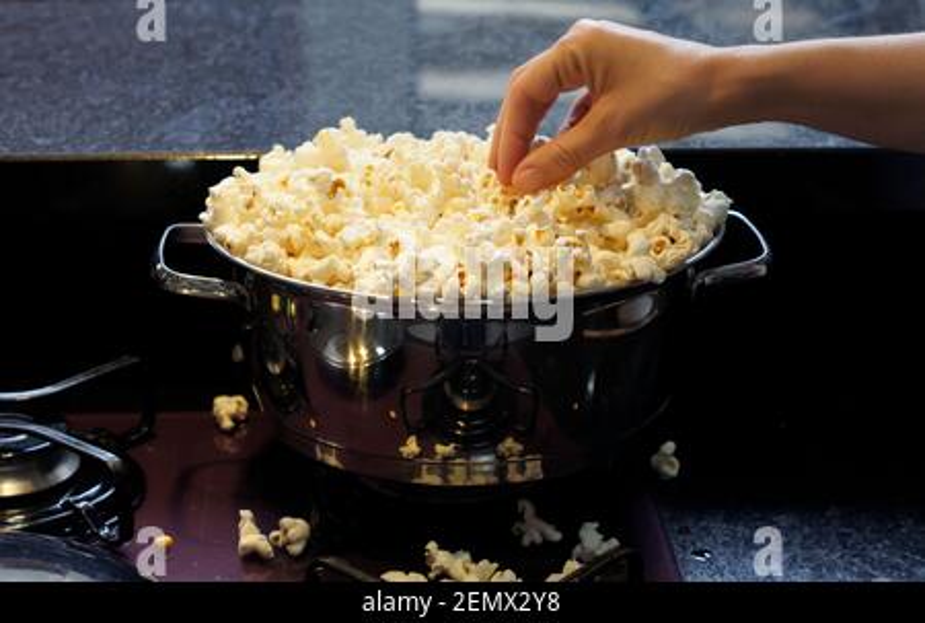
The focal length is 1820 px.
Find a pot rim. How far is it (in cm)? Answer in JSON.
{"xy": [482, 303], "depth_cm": 90.9}
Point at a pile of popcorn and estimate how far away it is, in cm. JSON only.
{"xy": [457, 216], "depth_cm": 99.1}
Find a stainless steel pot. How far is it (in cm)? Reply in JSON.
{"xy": [457, 373], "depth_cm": 94.3}
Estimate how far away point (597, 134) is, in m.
0.980
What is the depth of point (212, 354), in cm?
120.1
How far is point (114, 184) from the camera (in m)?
1.147
